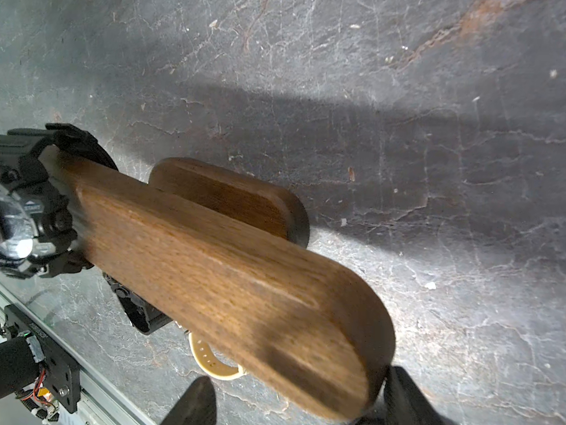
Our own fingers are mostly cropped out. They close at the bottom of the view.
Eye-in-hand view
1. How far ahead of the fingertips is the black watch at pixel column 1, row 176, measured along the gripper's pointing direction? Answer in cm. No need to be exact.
7 centimetres
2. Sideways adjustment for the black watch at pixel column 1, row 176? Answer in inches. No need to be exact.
left by 5 inches
